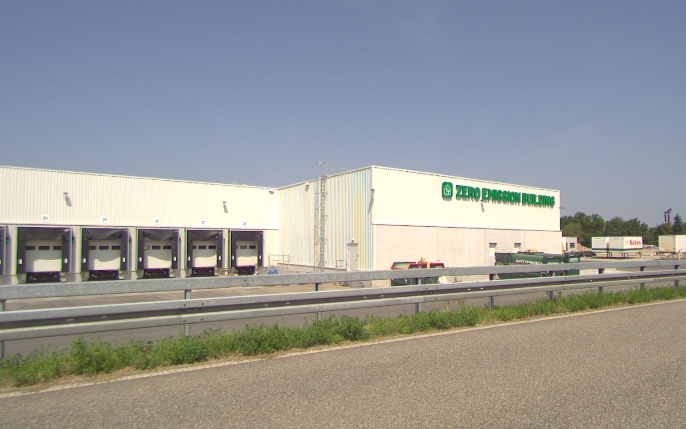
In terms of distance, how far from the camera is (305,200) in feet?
127

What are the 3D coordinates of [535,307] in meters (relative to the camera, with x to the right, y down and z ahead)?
(3.75, 1.73, 8.15)

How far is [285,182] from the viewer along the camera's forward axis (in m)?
42.3

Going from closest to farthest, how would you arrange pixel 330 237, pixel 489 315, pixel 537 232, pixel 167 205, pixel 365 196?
pixel 489 315 < pixel 365 196 < pixel 330 237 < pixel 167 205 < pixel 537 232

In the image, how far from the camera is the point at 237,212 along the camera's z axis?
41815 millimetres

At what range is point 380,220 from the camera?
31093 millimetres

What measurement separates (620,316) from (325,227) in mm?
29212

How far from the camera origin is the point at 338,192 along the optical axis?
112 feet

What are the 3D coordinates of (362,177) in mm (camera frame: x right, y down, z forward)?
(1486, -2644, 31662)

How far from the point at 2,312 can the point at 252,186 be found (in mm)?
26099

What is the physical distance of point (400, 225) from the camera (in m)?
32.2

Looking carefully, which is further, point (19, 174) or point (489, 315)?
point (19, 174)

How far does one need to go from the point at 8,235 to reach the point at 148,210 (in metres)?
9.68

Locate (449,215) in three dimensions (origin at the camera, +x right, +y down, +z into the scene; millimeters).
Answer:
(8905, 62, 35410)

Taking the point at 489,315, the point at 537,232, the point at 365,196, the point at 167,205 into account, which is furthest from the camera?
the point at 537,232

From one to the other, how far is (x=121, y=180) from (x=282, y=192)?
14.2 m

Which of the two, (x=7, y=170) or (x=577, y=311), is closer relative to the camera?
(x=577, y=311)

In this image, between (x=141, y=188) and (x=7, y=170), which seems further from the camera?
(x=141, y=188)

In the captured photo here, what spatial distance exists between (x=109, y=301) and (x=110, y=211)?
3499cm

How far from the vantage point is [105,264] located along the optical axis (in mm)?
35522

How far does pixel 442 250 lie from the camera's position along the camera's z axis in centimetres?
3469

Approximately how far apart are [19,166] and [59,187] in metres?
2.91

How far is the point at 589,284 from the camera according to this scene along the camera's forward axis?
379 inches
